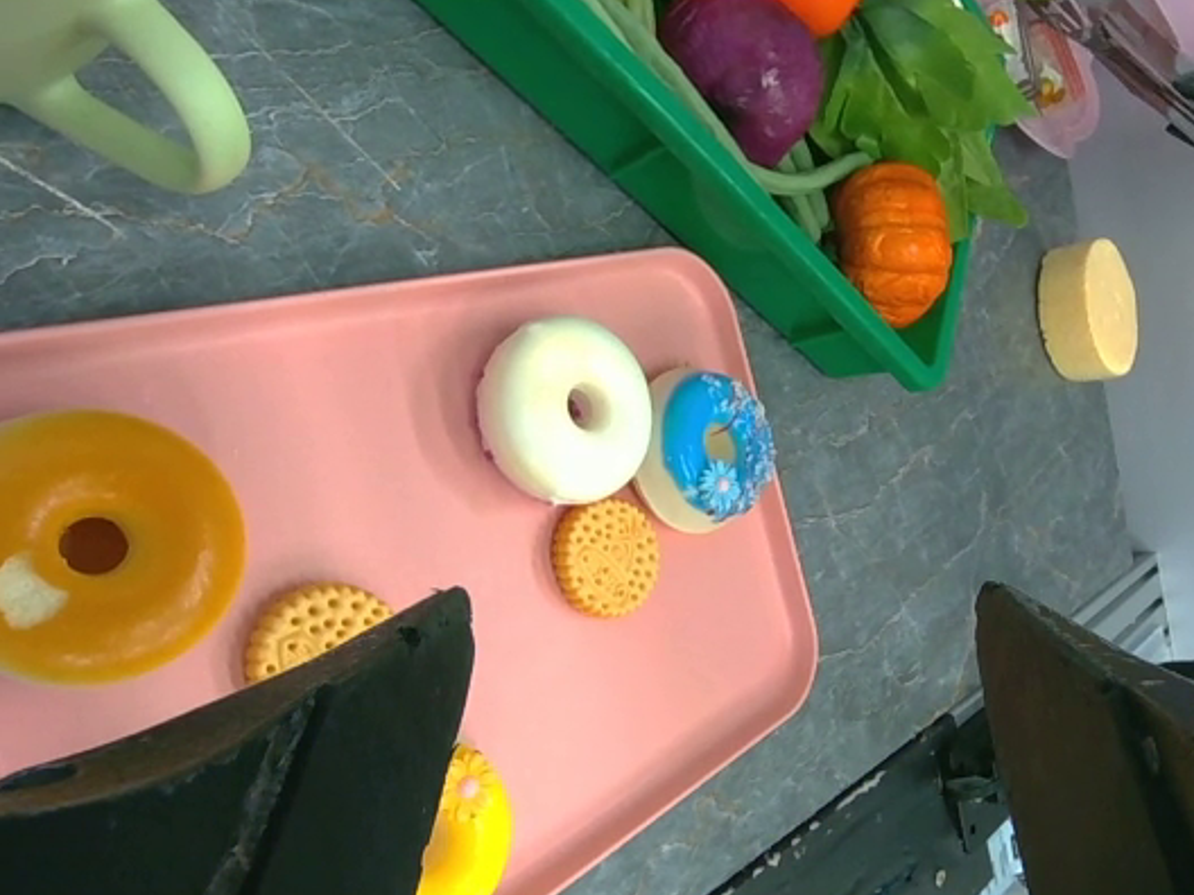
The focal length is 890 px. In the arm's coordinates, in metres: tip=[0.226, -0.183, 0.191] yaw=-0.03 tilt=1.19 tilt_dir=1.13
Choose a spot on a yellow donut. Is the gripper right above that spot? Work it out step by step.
Yellow donut: pixel (118, 523)
Spot straight below the gripper: (327, 620)
Error right in the picture ~ -0.059 m
Error up in the picture ~ 0.023 m
Picture right, in the arm's axes = (cos(yaw), sin(yaw)) = (cos(-0.03), sin(-0.03)) = (1.000, -0.030)
Picture up, in the arm's axes = (-sin(yaw), cos(yaw)) = (0.030, 1.000)
Move = error right * picture right + error up * picture up = -0.059 * (1.000, -0.030) + 0.023 * (0.030, 1.000) = (-0.058, 0.025) m
Goal = tip + move = (0.226, -0.183) + (-0.058, 0.025) = (0.168, -0.158) m
Distance to move = sqrt((-0.058)**2 + 0.025**2) = 0.063 m
Lined up (within 0.02 m)? 0.063 >= 0.02, so no
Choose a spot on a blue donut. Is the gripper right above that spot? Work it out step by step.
Blue donut: pixel (706, 401)
Spot straight below the gripper: (327, 620)
Error right in the picture ~ 0.138 m
Error up in the picture ~ 0.089 m
Picture right, in the arm's axes = (cos(yaw), sin(yaw)) = (cos(-0.03), sin(-0.03)) = (1.000, -0.030)
Picture up, in the arm's axes = (-sin(yaw), cos(yaw)) = (0.030, 1.000)
Move = error right * picture right + error up * picture up = 0.138 * (1.000, -0.030) + 0.089 * (0.030, 1.000) = (0.141, 0.085) m
Goal = tip + move = (0.226, -0.183) + (0.141, 0.085) = (0.367, -0.098) m
Distance to move = sqrt(0.141**2 + 0.085**2) = 0.165 m
Lined up (within 0.02 m)? 0.165 >= 0.02, so no
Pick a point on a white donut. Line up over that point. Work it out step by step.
White donut: pixel (566, 412)
Spot straight below the gripper: (327, 620)
Error right in the picture ~ 0.071 m
Error up in the picture ~ 0.072 m
Picture right, in the arm's axes = (cos(yaw), sin(yaw)) = (cos(-0.03), sin(-0.03)) = (1.000, -0.030)
Picture up, in the arm's axes = (-sin(yaw), cos(yaw)) = (0.030, 1.000)
Move = error right * picture right + error up * picture up = 0.071 * (1.000, -0.030) + 0.072 * (0.030, 1.000) = (0.073, 0.070) m
Goal = tip + move = (0.226, -0.183) + (0.073, 0.070) = (0.299, -0.113) m
Distance to move = sqrt(0.073**2 + 0.070**2) = 0.101 m
Already lined up (within 0.02 m)? 0.101 >= 0.02, so no
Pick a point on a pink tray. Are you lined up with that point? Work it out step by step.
Pink tray: pixel (329, 401)
Spot straight below the gripper: (327, 620)
Error right in the picture ~ 0.000 m
Error up in the picture ~ 0.069 m
Picture right, in the arm's axes = (cos(yaw), sin(yaw)) = (cos(-0.03), sin(-0.03)) = (1.000, -0.030)
Picture up, in the arm's axes = (-sin(yaw), cos(yaw)) = (0.030, 1.000)
Move = error right * picture right + error up * picture up = 0.000 * (1.000, -0.030) + 0.069 * (0.030, 1.000) = (0.002, 0.069) m
Goal = tip + move = (0.226, -0.183) + (0.002, 0.069) = (0.228, -0.114) m
Distance to move = sqrt(0.002**2 + 0.069**2) = 0.069 m
Lined up (within 0.02 m)? 0.069 >= 0.02, so no
